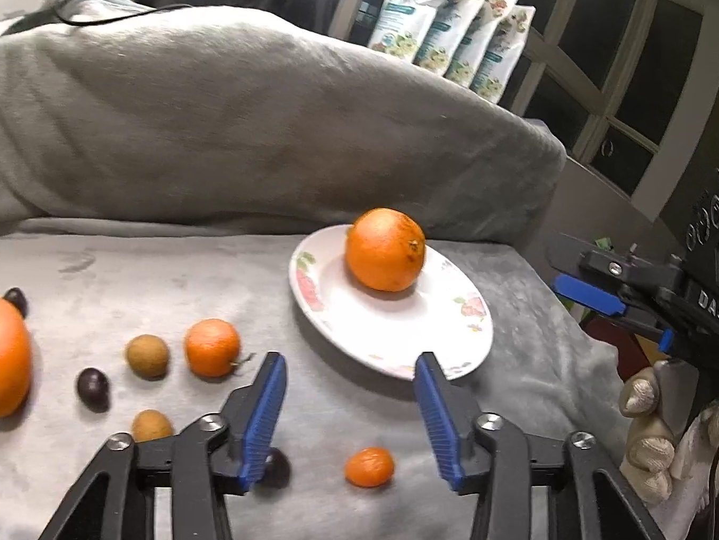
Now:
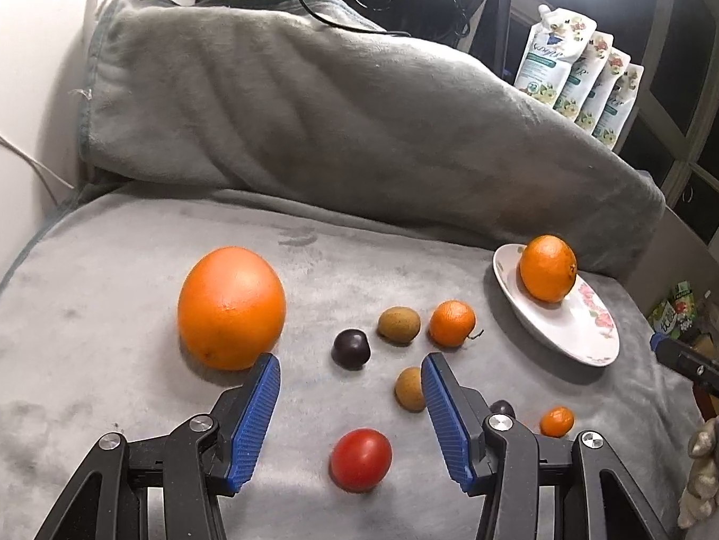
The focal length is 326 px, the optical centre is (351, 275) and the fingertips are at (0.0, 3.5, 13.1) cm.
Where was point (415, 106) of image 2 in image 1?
[169, 87]
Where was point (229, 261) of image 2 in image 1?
out of view
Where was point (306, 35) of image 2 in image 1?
[57, 44]
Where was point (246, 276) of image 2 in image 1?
out of view
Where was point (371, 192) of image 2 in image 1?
[151, 194]
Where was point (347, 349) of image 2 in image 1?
[86, 391]
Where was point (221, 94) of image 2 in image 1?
[5, 126]
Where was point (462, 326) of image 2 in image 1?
[213, 353]
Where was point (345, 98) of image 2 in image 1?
[98, 100]
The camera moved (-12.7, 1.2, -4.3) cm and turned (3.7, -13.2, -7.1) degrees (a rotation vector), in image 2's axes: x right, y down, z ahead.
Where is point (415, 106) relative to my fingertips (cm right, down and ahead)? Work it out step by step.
In image 1: (169, 87)
Lens distortion: too large to triangulate
Depth by eye ≈ 25.8 cm
Right of the camera ≈ 5.7 cm
Down from the camera ≈ -15.0 cm
From the fingertips = (right, down, depth) − fingertips = (5.7, -15.0, 25.8) − (0.0, 3.5, 13.1) = (5.7, -18.5, 12.7) cm
Between the fingers? no
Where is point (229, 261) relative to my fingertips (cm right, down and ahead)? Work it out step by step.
In image 1: out of view, so can't triangulate
Depth by eye ≈ 17.3 cm
Right of the camera ≈ -6.8 cm
Down from the camera ≈ -0.8 cm
From the fingertips = (right, down, depth) − fingertips = (-6.8, -0.8, 17.3) − (0.0, 3.5, 13.1) = (-6.8, -4.3, 4.2) cm
Between the fingers? no
